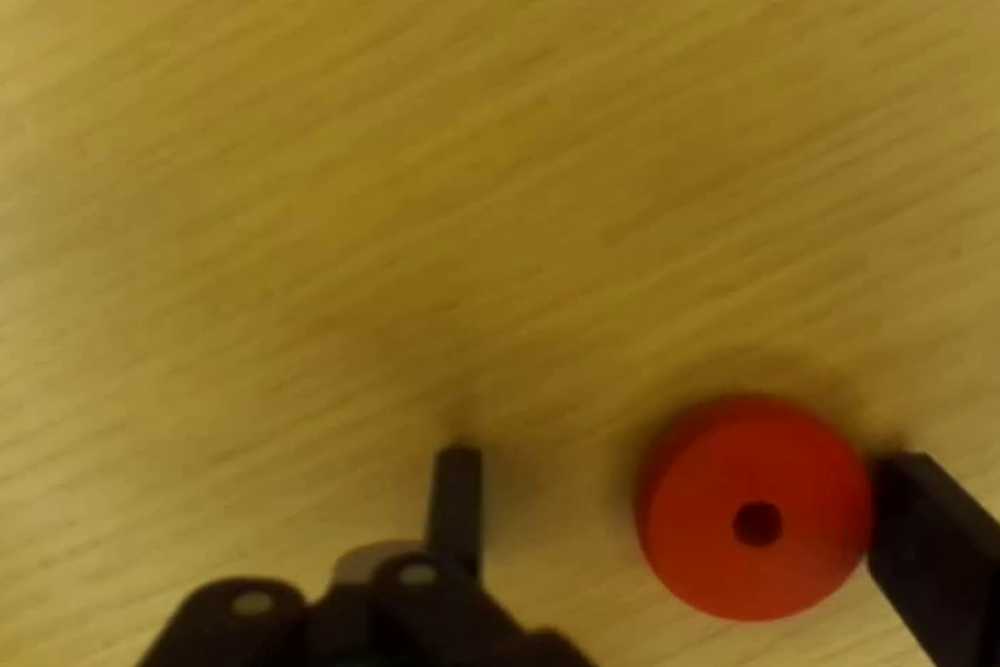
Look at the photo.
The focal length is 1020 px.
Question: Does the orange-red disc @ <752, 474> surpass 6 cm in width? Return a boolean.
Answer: false

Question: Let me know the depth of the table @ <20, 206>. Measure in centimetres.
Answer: 15.1 cm

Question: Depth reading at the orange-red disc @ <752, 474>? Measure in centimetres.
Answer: 15.5 cm

